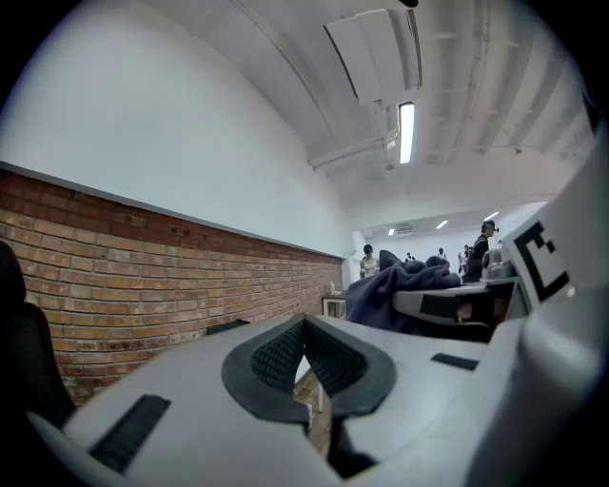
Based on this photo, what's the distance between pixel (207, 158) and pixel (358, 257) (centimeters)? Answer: About 393.6 cm apart.
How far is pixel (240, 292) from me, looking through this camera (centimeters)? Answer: It's about 96.5 cm away.
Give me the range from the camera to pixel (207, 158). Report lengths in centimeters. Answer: The depth is 70.5 cm.
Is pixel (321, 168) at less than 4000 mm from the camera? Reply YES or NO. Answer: YES
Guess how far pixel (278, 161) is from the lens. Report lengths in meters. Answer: Roughly 1.368 m.
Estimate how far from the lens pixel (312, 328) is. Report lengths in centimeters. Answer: 9.3 cm, roughly.
